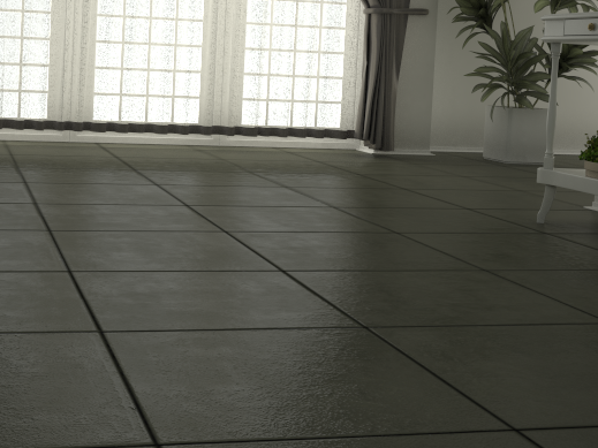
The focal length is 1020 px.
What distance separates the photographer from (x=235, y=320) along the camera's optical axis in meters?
2.28

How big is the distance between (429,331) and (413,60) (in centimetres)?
473

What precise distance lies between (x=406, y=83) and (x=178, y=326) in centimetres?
488

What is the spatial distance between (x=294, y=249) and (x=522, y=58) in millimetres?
3661

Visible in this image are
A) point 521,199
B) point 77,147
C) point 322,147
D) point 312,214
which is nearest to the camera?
point 312,214

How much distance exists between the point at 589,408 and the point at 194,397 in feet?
2.25

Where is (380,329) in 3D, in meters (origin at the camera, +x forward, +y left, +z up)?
(2.29, -0.18, -0.23)

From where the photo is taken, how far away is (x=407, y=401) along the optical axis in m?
1.82

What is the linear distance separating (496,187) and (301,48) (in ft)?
6.11

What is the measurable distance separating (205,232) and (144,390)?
1.64 metres

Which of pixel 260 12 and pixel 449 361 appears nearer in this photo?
pixel 449 361

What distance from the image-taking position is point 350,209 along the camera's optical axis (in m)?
4.14

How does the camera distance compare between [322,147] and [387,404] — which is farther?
[322,147]

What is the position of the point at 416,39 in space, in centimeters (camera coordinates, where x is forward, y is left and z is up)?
(681, -79, 123)

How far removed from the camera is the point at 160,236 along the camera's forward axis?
325 centimetres

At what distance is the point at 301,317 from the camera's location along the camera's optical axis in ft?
7.71

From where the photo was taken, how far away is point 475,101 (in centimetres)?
736

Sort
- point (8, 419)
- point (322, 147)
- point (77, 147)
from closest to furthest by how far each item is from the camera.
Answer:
1. point (8, 419)
2. point (77, 147)
3. point (322, 147)

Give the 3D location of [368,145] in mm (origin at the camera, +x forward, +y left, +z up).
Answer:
(6646, -445, 508)

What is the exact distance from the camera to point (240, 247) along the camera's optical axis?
3.16m

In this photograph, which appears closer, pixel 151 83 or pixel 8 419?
pixel 8 419

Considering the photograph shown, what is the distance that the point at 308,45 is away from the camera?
6.47m

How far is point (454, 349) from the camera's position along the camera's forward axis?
2.18m
